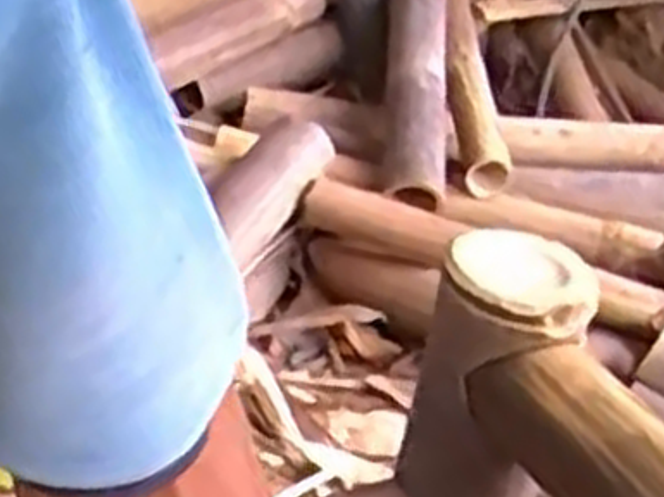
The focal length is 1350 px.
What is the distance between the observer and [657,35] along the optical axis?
1889mm

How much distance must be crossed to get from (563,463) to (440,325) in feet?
0.314

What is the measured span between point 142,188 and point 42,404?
67 mm

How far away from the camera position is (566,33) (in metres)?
1.817

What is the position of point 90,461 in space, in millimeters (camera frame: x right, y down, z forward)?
(-62, 55, 343)

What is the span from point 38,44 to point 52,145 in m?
0.025

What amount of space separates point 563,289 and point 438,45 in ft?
3.385

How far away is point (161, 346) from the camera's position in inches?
12.29

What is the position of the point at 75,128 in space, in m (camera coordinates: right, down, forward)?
(-0.046, -0.021, 0.242)

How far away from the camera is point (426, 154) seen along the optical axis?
59.36 inches

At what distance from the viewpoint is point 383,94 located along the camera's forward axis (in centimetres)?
159.0

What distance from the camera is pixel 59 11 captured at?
0.219 metres

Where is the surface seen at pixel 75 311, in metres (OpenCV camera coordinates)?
(-0.053, 0.013, 0.276)

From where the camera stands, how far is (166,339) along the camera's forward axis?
31.2cm

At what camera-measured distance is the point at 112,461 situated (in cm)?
34.7

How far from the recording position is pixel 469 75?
164.4 centimetres
